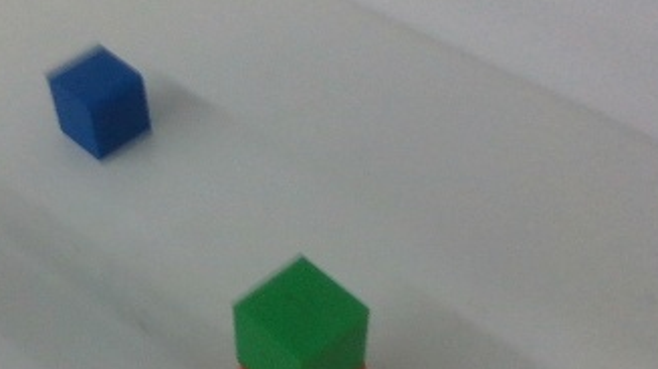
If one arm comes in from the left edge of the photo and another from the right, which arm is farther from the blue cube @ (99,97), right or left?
right
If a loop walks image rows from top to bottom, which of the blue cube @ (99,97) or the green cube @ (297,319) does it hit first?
the blue cube
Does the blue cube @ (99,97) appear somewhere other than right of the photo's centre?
yes
